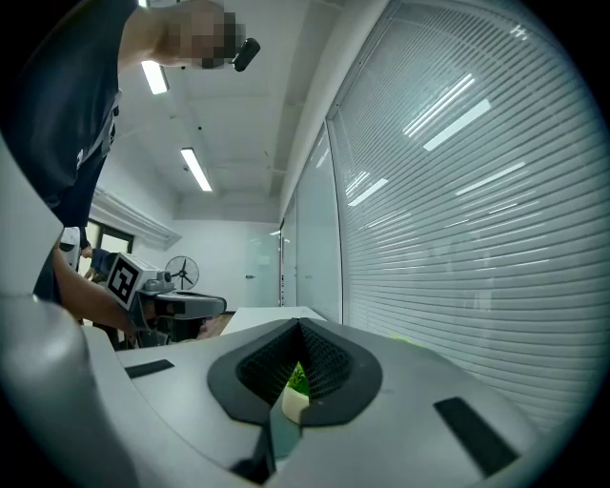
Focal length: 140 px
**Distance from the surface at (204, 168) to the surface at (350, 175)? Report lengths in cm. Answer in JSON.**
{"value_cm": 324}

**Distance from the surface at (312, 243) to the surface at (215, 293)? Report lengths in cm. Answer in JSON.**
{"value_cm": 314}

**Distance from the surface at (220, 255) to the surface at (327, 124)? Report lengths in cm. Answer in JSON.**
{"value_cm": 354}

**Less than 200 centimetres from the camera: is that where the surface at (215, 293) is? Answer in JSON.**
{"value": false}

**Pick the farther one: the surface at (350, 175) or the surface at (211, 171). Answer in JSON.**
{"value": "surface at (211, 171)"}

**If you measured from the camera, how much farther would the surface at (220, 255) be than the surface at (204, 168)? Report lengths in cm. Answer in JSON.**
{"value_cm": 83}

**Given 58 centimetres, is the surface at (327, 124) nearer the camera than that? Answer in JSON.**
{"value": false}

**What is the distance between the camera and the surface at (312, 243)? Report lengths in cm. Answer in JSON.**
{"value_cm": 129}

